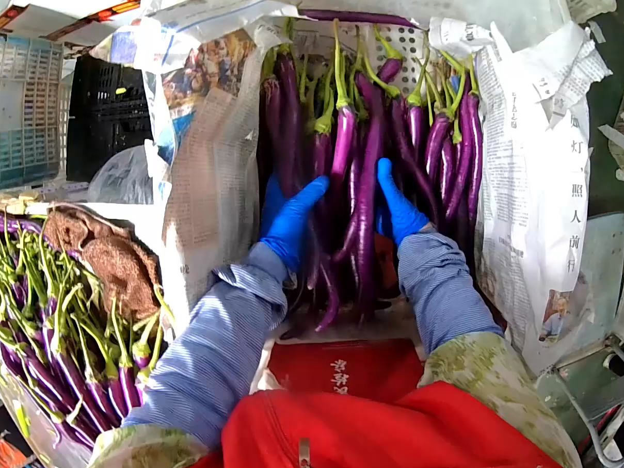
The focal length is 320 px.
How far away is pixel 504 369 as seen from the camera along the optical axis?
0.235m

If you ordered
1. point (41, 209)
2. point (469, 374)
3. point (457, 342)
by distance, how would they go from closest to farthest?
point (469, 374) → point (457, 342) → point (41, 209)

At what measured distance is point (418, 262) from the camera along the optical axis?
0.405 meters

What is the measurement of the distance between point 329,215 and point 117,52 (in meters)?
0.345

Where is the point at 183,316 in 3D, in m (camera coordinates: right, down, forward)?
(-0.137, 0.087, 0.309)

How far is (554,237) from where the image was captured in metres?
0.249

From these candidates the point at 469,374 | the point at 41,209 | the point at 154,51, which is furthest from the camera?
the point at 41,209

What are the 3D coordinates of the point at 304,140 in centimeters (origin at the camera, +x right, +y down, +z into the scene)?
(-1.0, -14.1, 46.6)

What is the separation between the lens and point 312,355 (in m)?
0.461

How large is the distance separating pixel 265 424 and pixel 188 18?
0.335 metres

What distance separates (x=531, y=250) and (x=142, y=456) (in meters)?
0.399

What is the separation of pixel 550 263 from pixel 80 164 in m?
1.110

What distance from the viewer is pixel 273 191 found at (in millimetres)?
434

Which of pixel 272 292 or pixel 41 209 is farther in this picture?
pixel 41 209

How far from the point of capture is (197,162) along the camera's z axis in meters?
0.310

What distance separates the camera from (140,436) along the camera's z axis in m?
0.166

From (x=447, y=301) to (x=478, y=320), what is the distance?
0.047 meters

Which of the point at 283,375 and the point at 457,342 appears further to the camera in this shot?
the point at 283,375

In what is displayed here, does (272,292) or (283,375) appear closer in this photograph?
(272,292)

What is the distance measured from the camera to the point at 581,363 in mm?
1153

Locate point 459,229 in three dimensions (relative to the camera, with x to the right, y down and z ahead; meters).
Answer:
(0.247, -0.009, 0.489)

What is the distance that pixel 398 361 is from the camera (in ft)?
1.435

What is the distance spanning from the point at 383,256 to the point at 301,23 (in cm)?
46.4
